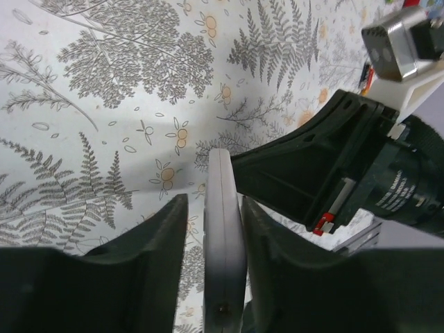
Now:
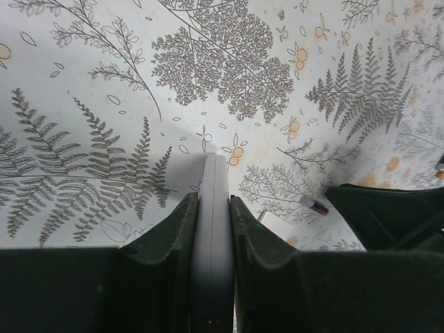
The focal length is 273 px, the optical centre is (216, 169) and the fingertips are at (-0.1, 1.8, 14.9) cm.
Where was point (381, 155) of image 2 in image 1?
[310, 91]
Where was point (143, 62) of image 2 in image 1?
[56, 79]
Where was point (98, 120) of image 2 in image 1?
[33, 151]
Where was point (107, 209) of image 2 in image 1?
[77, 232]
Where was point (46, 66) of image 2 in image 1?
out of view
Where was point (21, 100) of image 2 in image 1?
out of view
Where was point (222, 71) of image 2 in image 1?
[140, 63]
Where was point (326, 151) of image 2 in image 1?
[262, 105]
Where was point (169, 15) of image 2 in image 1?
[64, 23]
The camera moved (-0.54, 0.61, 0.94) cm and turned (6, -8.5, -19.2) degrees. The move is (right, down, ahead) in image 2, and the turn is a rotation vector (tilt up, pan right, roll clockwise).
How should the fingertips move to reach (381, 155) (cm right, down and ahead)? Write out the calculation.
Same point in image 1: (310, 91)
Lens distortion: small
Corrected for the turn = (310, 91) rotated by (-6, 8.5, 19.2) degrees = (372, 160)
Disparity in x = 372 - 381 = -9 px, too small to triangulate
Depth by eye ≈ 32.2 cm
Right of the camera ≈ 19.7 cm
Down from the camera ≈ -1.7 cm
Offset = (right, down, depth) - fingertips = (19.7, -1.7, 32.2) - (-0.1, 1.8, 14.9) = (19.8, -3.5, 17.3) cm
Between the fingers? no
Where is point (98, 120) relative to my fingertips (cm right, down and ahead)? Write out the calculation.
Same point in image 1: (33, 151)
Lens distortion: small
Corrected for the turn = (33, 151) rotated by (-6, 8.5, 19.2) degrees = (98, 132)
Disparity in y = 132 - 120 = 12 px
Pixels from centre = 132 - 169 = -37 px
Depth = (focal length · move down - pixels from centre · move ahead) / disparity = (273 · 0.61 - (-37) · 0.94) / 12 = (166.53 - (-34.78)) / 12 = 201.31 / 12 = 16.8 cm
Right of the camera = (x - centre x) · depth / focal length = (98 - 216) · 16.8 / 273 = -7.3 cm
Down from the camera = (y - centre y) · depth / focal length = (120 - 169) · 16.8 / 273 = -3.0 cm
Offset = (right, down, depth) - fingertips = (-7.3, -3.0, 16.8) - (-0.1, 1.8, 14.9) = (-7.2, -4.8, 1.9) cm
Between the fingers? no
